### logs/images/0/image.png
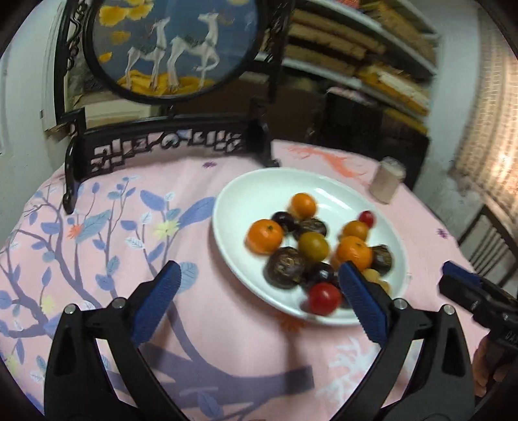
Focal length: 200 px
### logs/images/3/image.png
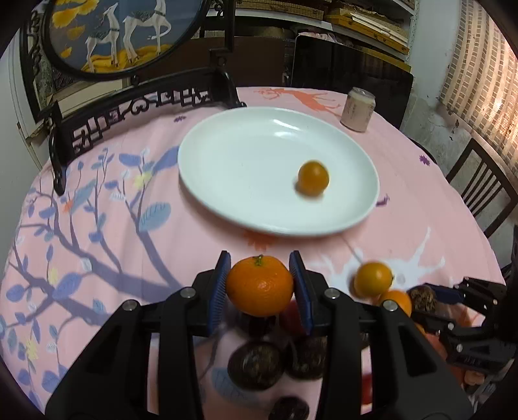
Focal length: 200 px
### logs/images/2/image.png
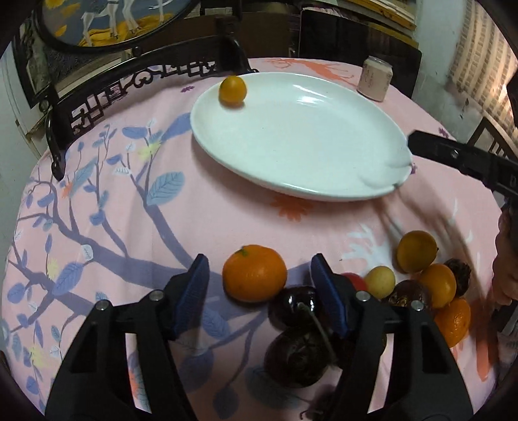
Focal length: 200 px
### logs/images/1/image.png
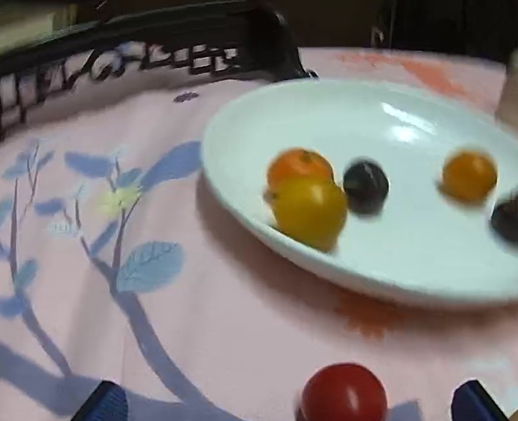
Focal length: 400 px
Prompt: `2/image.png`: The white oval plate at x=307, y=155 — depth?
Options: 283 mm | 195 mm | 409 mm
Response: 195 mm

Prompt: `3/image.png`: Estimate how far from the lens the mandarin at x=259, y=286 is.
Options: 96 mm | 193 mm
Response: 96 mm

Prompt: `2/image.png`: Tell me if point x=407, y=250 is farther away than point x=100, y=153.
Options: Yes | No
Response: No

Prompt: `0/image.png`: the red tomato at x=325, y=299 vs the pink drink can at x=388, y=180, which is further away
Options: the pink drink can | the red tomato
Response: the pink drink can

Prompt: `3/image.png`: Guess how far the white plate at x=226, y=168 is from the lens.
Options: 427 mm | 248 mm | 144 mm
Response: 248 mm

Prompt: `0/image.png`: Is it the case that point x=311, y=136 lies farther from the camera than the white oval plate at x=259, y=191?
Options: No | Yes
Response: Yes

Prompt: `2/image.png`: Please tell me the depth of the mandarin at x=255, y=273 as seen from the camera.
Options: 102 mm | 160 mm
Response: 102 mm

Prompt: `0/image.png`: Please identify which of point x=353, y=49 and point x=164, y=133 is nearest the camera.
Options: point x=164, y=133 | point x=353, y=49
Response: point x=164, y=133

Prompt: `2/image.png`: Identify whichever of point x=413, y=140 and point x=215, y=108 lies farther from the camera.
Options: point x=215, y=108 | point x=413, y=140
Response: point x=215, y=108

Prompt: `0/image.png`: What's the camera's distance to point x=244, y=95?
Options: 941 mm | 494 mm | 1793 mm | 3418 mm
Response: 941 mm

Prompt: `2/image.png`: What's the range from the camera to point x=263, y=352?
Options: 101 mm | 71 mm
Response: 101 mm

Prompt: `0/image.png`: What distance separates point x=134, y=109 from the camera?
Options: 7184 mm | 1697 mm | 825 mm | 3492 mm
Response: 825 mm

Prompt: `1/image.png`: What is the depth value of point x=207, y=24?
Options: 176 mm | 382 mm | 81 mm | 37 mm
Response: 382 mm

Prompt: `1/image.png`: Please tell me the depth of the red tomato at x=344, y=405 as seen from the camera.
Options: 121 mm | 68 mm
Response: 121 mm

